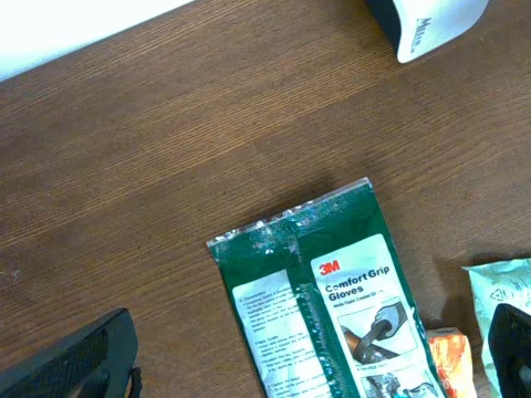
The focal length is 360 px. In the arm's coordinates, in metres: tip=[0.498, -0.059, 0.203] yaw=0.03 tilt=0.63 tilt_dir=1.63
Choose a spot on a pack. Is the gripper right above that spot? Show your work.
Pack: pixel (325, 309)
Spot straight below the gripper: (317, 284)
Error right in the picture: about 0.006 m
Error up in the picture: about -0.018 m
Picture right, in the arm's axes = (cos(yaw), sin(yaw)) = (cos(0.03), sin(0.03)) = (1.000, 0.030)
Picture up, in the arm's axes = (-sin(yaw), cos(yaw)) = (-0.030, 1.000)
Move = error right * picture right + error up * picture up = 0.006 * (1.000, 0.030) + (-0.018) * (-0.030, 1.000) = (0.007, -0.018) m
Goal = tip + move = (0.498, -0.059) + (0.007, -0.018) = (0.505, -0.077) m
Length of the move = sqrt(0.007^2 + (-0.018)^2) = 0.019 m
Lined up (within 0.02 m)? 0.019 < 0.02, so yes
